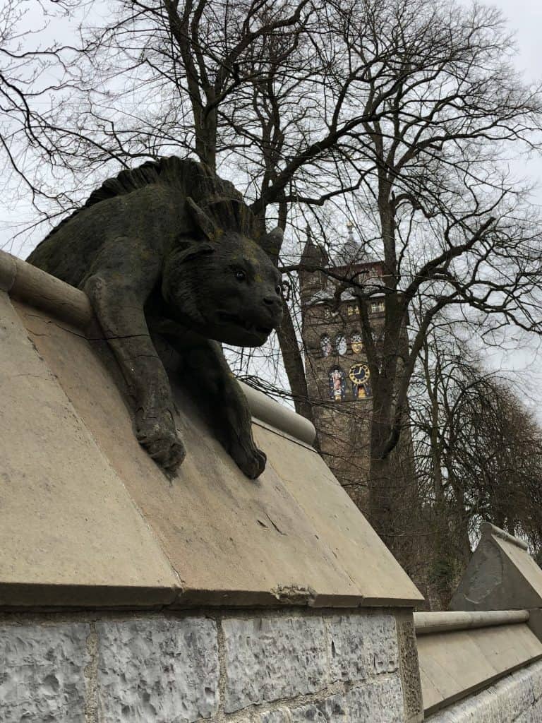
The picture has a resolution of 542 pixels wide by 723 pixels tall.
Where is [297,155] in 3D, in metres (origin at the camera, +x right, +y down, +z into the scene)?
(0.27, -2.09, 8.36)

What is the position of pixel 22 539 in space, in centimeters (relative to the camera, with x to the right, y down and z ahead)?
(-40, 29, 132)

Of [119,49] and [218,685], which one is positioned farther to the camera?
[119,49]

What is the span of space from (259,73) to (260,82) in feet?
3.34

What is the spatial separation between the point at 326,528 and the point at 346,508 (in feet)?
1.60

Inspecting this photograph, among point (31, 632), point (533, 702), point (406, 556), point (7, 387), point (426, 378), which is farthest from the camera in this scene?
point (426, 378)

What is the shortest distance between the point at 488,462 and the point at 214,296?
1096cm

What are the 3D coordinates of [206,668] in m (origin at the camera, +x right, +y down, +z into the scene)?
(-0.14, 0.64, 1.72)

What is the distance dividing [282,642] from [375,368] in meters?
9.41

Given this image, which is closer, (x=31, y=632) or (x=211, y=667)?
(x=31, y=632)

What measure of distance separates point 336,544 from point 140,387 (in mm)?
1066

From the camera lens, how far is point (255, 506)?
2.36 meters

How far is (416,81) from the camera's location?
9.14 m

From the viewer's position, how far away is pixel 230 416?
8.21ft

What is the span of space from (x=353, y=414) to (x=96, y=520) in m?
6.90

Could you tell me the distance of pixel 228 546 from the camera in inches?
77.5

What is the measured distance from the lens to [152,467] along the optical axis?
192cm

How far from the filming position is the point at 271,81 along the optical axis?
7668 mm

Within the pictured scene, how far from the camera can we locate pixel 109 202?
8.09ft

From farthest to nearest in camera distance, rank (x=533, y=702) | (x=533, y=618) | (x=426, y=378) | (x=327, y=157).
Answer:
(x=426, y=378)
(x=327, y=157)
(x=533, y=618)
(x=533, y=702)

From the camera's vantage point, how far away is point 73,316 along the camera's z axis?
6.72 feet

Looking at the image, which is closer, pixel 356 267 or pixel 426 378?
pixel 356 267

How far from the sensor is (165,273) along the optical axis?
7.54ft
